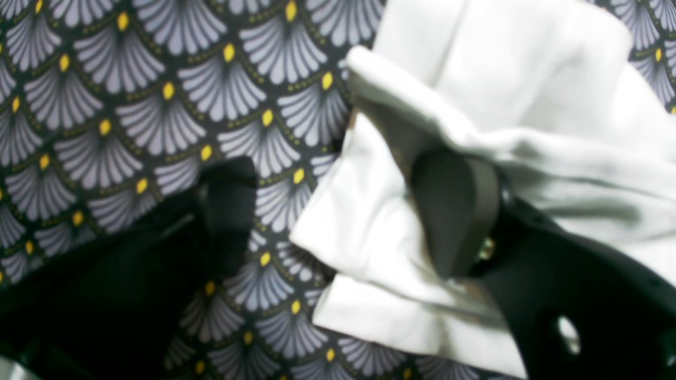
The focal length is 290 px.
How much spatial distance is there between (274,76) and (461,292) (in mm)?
118

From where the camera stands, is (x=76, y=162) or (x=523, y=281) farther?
(x=76, y=162)

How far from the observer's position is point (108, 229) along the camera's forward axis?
0.13 m

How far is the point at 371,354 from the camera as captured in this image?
0.444ft

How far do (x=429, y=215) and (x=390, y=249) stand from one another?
0.063 feet

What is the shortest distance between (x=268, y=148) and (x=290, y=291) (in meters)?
0.07

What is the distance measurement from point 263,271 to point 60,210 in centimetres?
9.2

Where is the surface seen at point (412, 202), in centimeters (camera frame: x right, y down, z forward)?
(2.5, 0.3, 10.5)

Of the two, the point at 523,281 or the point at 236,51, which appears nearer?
the point at 523,281

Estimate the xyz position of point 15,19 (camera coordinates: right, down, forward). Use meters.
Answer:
(-0.129, -0.068, 0.108)

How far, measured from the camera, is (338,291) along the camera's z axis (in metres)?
0.12

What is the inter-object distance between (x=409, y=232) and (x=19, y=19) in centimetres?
17.2

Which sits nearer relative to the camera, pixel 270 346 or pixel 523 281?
pixel 523 281

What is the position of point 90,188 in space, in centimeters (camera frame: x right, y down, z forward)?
(-11.0, -0.2, 12.3)

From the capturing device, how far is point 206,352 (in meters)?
0.14

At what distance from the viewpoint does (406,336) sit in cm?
13.0

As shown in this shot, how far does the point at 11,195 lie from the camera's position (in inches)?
4.83

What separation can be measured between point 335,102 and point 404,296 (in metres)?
0.09

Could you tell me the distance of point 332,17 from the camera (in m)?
0.11

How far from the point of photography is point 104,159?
4.74 inches

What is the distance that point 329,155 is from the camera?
12.2 centimetres
